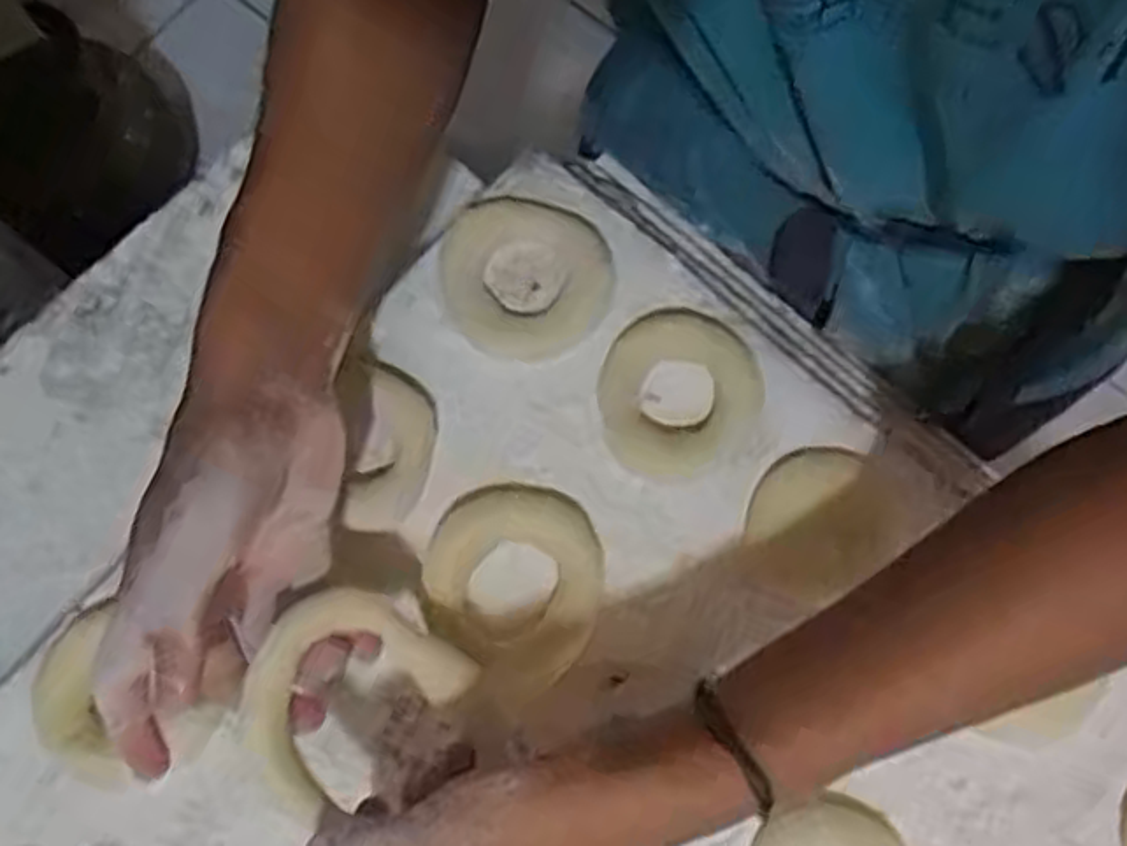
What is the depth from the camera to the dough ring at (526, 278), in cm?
47.2
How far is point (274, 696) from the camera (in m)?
0.374
